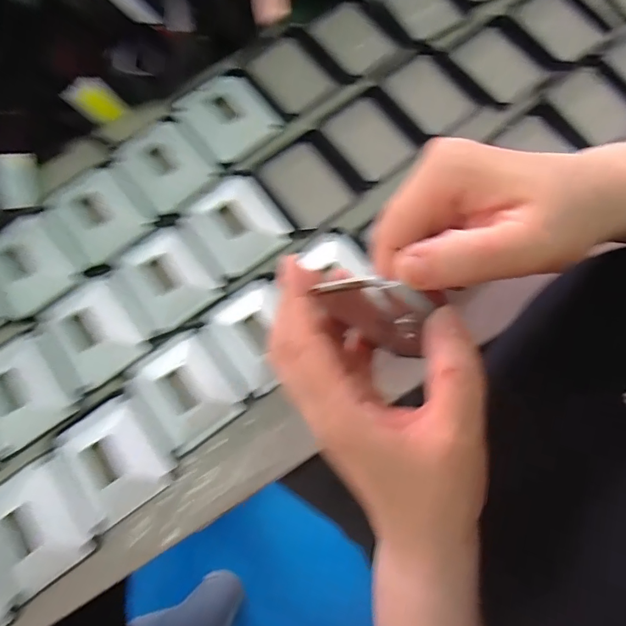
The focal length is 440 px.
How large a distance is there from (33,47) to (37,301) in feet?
0.683

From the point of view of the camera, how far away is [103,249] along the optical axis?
0.352 metres

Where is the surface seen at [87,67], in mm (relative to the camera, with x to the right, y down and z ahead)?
(-192, -209, 372)

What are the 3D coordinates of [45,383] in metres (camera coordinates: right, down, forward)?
(-0.199, 0.052, 0.325)

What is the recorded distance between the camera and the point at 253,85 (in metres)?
0.396

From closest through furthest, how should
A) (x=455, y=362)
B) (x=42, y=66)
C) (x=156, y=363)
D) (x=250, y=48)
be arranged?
1. (x=455, y=362)
2. (x=156, y=363)
3. (x=42, y=66)
4. (x=250, y=48)

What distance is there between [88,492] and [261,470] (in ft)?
0.398

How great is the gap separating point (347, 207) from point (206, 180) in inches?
4.74

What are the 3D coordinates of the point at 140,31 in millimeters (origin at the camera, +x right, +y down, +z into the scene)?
(-145, -237, 369)

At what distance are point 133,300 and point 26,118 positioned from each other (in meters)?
0.184

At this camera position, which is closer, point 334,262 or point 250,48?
point 334,262

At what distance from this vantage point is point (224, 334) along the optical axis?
1.098 ft

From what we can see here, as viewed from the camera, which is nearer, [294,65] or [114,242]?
[114,242]

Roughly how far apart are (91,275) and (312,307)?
0.790 ft

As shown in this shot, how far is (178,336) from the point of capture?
334 mm

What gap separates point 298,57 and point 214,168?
5.37 inches

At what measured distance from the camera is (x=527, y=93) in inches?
15.24

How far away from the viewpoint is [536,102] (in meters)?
0.380

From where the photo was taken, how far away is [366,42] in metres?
0.408

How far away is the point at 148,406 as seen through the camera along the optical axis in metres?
0.323

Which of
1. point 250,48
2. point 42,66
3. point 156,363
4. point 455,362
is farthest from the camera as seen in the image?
point 250,48

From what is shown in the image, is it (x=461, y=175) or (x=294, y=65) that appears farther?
(x=294, y=65)

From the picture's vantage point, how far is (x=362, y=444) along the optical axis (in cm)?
17.6
